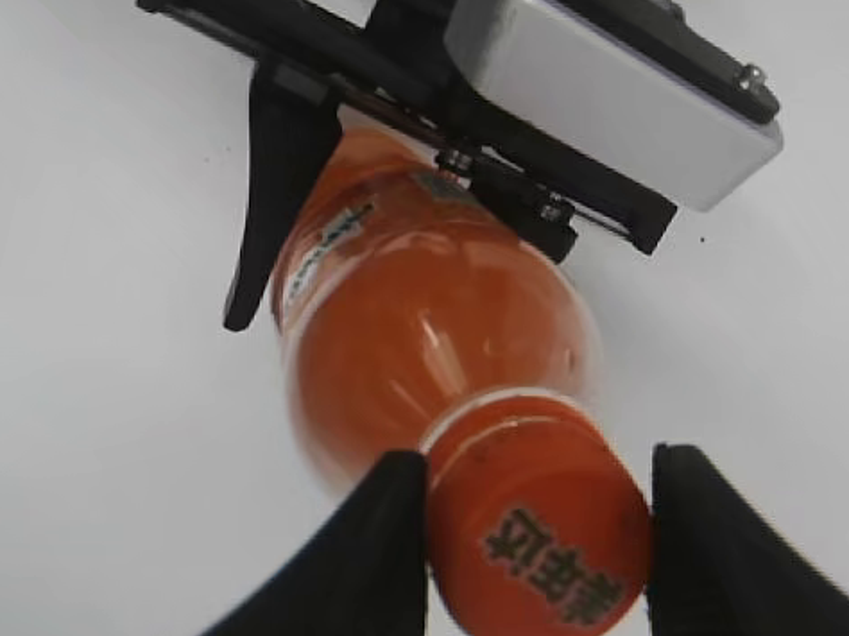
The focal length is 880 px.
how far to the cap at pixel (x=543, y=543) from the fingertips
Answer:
0.4 in
